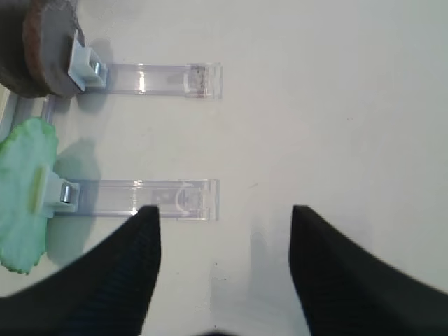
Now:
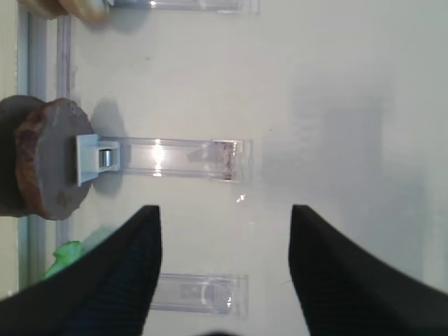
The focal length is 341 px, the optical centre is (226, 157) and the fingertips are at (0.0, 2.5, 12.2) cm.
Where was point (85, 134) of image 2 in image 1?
[80, 42]
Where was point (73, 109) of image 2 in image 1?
[75, 20]
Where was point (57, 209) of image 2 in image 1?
[48, 72]
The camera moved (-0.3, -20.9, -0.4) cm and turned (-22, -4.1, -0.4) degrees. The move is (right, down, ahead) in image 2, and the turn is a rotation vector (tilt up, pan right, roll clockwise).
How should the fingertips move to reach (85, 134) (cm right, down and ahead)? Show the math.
In image 1: (80, 42)
Lens distortion: small
Without the rotation = (80, 42) rotated by (22, 4.1, 0.4) degrees = (78, -130)
Shift in y = -130 - 134 = -264 px
Pixels from centre = -130 - 157 = -287 px
Depth = (focal length · move down - pixels from centre · move ahead) / shift = (341 · (-20.9) - (-287) · (-0.4)) / (-264) = (-7126.9 - 114.8) / (-264) = -7241.7 / (-264) = 27.4 cm
Right of the camera = (x - centre x) · depth / focal length = (85 - 226) · 27.4 / 341 = -11.3 cm
Down from the camera = (y - centre y) · depth / focal length = (134 - 157) · 27.4 / 341 = -1.8 cm
From the fingertips = (right, down, depth) - fingertips = (-11.3, -1.8, 27.4) - (0.0, 2.5, 12.2) = (-11.3, -4.3, 15.2) cm
Would closing now pinch that exact spot? no
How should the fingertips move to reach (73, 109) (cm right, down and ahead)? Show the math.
In image 1: (75, 20)
Lens distortion: small
Without the rotation = (75, 20) rotated by (22, 4.1, 0.4) degrees = (68, -163)
Shift in y = -163 - 109 = -272 px
Pixels from centre = -163 - 157 = -320 px
Depth = (focal length · move down - pixels from centre · move ahead) / shift = (341 · (-20.9) - (-320) · (-0.4)) / (-272) = (-7126.9 - 128) / (-272) = -7254.9 / (-272) = 26.7 cm
Right of the camera ≈ -11.8 cm
Down from the camera ≈ -3.7 cm
From the fingertips = (right, down, depth) - fingertips = (-11.8, -3.7, 26.7) - (0.0, 2.5, 12.2) = (-11.8, -6.2, 14.5) cm
Would closing now pinch that exact spot? no
